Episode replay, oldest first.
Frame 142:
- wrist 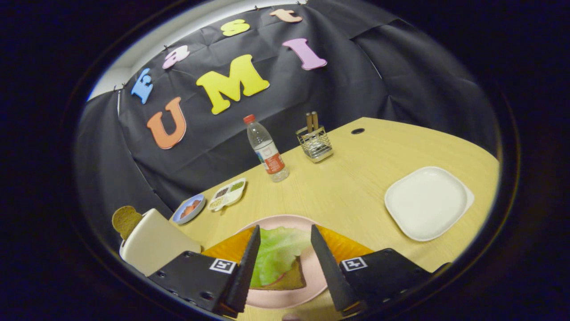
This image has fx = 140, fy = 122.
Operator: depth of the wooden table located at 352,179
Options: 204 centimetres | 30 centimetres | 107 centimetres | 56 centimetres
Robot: 30 centimetres
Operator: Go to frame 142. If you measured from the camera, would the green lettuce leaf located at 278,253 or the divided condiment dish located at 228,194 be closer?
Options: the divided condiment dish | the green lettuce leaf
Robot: the green lettuce leaf
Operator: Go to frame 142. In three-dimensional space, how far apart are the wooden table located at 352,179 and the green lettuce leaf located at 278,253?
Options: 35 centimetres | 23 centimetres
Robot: 23 centimetres
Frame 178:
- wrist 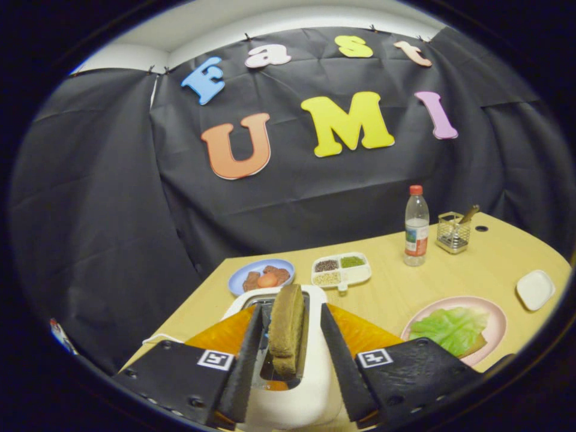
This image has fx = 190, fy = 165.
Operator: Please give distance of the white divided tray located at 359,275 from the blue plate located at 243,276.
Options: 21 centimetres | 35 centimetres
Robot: 35 centimetres
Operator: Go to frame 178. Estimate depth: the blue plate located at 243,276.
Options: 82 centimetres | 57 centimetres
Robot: 57 centimetres
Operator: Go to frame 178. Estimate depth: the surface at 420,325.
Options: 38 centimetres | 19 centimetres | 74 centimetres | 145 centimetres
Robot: 19 centimetres
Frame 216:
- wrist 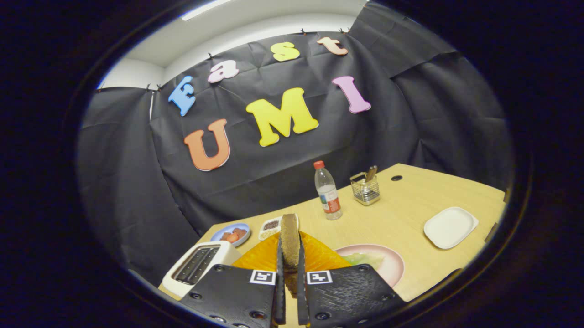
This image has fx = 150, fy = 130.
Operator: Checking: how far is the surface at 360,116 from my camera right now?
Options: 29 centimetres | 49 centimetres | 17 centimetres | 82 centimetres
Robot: 82 centimetres
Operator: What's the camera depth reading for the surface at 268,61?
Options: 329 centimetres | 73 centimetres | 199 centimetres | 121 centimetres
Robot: 73 centimetres
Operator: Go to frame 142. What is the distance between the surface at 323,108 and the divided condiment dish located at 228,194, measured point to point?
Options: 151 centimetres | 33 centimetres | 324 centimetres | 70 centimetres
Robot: 70 centimetres
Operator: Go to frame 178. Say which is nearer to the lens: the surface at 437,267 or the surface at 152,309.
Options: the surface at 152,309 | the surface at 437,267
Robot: the surface at 437,267
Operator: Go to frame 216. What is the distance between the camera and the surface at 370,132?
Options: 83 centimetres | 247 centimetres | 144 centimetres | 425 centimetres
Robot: 83 centimetres
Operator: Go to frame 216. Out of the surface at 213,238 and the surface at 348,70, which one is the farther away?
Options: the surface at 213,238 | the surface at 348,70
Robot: the surface at 348,70
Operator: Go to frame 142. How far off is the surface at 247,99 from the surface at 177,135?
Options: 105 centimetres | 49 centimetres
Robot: 49 centimetres
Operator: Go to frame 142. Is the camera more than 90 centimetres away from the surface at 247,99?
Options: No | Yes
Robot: No
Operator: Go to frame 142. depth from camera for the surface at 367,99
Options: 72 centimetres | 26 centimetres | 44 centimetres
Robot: 72 centimetres
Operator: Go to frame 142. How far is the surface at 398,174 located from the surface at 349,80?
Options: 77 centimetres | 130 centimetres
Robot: 77 centimetres
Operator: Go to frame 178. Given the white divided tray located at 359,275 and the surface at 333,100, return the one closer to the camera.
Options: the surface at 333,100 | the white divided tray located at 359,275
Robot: the white divided tray located at 359,275
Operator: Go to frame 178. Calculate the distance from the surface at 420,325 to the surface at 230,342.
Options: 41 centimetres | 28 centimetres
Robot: 28 centimetres
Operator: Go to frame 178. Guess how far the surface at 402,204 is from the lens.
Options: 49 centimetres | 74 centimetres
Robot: 74 centimetres
